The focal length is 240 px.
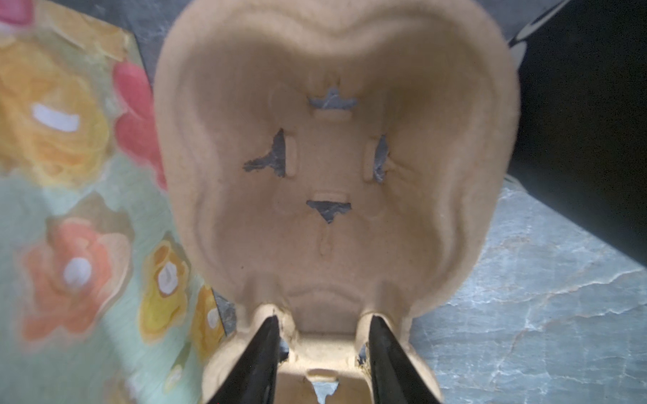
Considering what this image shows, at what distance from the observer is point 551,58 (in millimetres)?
60

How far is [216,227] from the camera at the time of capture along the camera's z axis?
86mm

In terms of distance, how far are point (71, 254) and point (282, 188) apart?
7.6 cm

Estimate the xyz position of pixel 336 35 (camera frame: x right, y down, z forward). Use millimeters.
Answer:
(3, -41, 62)

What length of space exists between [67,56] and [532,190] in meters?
0.15

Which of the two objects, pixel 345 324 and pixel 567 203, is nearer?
pixel 567 203

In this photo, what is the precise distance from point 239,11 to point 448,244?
8.8 centimetres

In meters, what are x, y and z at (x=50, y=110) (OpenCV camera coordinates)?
(-0.082, -0.026, 0.072)

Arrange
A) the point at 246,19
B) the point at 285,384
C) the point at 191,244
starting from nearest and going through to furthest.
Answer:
the point at 246,19 → the point at 191,244 → the point at 285,384

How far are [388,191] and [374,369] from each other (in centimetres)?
6.5

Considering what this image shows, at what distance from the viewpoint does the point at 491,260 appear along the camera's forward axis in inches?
5.12

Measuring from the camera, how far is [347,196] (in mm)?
121

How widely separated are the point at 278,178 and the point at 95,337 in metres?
0.08

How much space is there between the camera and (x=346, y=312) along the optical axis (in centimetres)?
9.3

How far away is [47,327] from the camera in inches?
2.67

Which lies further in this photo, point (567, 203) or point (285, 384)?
point (285, 384)

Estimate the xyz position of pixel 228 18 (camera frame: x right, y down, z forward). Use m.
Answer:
(-0.024, -0.044, 0.060)

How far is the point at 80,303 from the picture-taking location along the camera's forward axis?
76 millimetres

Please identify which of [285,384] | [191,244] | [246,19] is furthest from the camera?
[285,384]

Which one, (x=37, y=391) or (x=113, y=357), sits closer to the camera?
(x=37, y=391)

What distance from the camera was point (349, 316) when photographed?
0.09 m

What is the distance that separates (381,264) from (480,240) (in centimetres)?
3.7

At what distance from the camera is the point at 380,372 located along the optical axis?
7.9 centimetres
